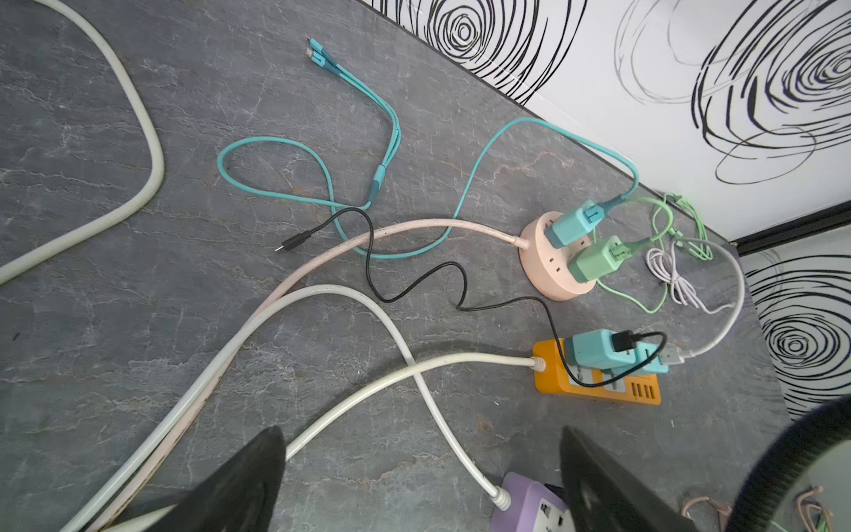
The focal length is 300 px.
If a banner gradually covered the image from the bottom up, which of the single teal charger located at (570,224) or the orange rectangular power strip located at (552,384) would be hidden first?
the orange rectangular power strip

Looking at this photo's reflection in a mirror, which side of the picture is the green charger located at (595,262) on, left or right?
left

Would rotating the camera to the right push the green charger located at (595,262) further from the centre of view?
no

